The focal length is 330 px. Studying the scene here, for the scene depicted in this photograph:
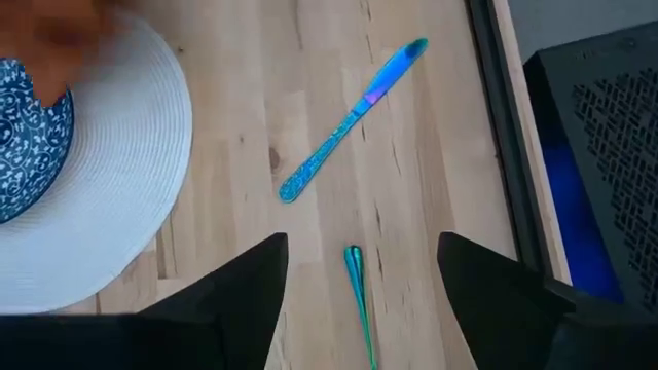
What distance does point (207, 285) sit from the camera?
68 mm

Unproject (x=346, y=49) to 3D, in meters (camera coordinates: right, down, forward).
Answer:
(0.017, -0.148, 0.357)

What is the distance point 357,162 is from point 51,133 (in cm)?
33.8

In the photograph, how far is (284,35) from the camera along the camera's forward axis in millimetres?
366

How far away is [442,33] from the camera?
1.143 feet

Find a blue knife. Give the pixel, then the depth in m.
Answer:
(350, 117), 0.344 m

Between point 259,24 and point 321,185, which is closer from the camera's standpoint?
point 321,185

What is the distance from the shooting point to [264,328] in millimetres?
81

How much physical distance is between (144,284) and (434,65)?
0.376m

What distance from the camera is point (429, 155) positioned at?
0.331 m

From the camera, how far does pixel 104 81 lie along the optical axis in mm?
376

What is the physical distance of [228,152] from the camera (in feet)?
1.156

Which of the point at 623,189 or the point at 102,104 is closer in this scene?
the point at 102,104

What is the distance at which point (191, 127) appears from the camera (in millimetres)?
358

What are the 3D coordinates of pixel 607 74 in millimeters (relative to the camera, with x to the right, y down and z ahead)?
(392, -160, 469)

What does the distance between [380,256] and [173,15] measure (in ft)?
1.178

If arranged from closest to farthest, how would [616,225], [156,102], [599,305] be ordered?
[599,305], [156,102], [616,225]

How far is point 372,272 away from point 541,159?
7.81 inches
